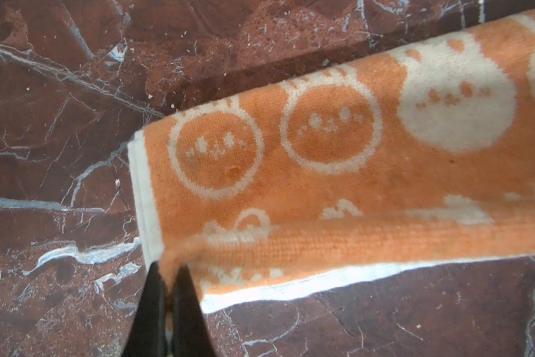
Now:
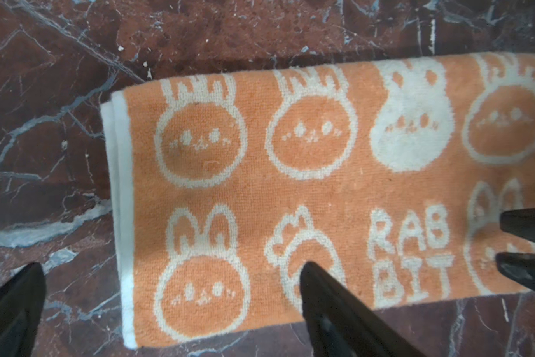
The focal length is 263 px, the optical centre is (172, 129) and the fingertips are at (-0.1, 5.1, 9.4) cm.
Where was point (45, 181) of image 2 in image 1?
[107, 212]
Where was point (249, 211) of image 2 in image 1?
[282, 212]
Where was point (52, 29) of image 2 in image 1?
[94, 91]
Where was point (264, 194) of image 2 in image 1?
[294, 192]
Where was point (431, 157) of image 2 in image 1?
[499, 127]
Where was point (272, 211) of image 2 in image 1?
[308, 209]
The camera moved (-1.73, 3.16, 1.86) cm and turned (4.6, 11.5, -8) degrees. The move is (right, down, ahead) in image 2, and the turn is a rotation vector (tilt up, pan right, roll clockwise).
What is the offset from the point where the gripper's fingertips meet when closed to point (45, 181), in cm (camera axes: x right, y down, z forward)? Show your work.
Same point in image 1: (107, 212)
Lens distortion: small
With the camera's turn undone = (107, 212) rotated by (-4.6, -11.5, 8) degrees = (30, 229)
Disparity in y = 229 - 181 = 48 px
Pixels from centre = 229 - 129 = 100 px
Depth = (focal length * move down - pixels from centre * move ahead) / disparity = (263 * 3.16 - 100 * 1.86) / 48 = (831.08 - 186) / 48 = 645.08 / 48 = 13.4 cm
Right of the camera ≈ -6.5 cm
Down from the camera ≈ 2.5 cm
Offset = (right, down, depth) - fingertips = (-6.5, 2.5, 13.4) - (-0.1, 5.1, 9.4) = (-6.4, -2.6, 4.0) cm
Would closing now pinch that exact spot? no
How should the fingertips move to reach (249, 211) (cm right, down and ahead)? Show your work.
Same point in image 1: (282, 212)
Lens distortion: small
With the camera's turn undone = (282, 212) rotated by (-4.6, -11.5, 8) degrees = (213, 241)
Disparity in x = 213 - 249 = -36 px
Pixels from centre = 213 - 172 = 41 px
Depth = (focal length * move right - pixels from centre * move ahead) / disparity = (263 * (-1.73) - 41 * 1.86) / (-36) = (-454.99 - 76.26) / (-36) = -531.25 / (-36) = 14.8 cm
Right of the camera ≈ 4.4 cm
Down from the camera ≈ 4.3 cm
Offset = (right, down, depth) - fingertips = (4.4, 4.3, 14.8) - (-0.1, 5.1, 9.4) = (4.5, -0.8, 5.4) cm
Would closing now pinch that exact spot? no
